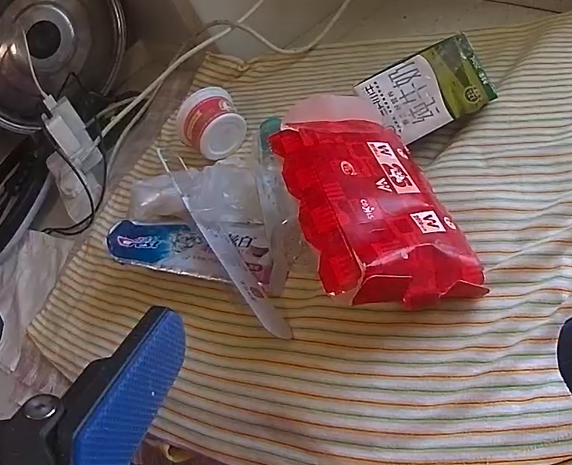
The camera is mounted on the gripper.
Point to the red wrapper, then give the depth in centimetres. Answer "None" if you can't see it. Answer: (379, 211), 27.8 cm
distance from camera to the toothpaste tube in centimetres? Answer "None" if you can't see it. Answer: 37.8
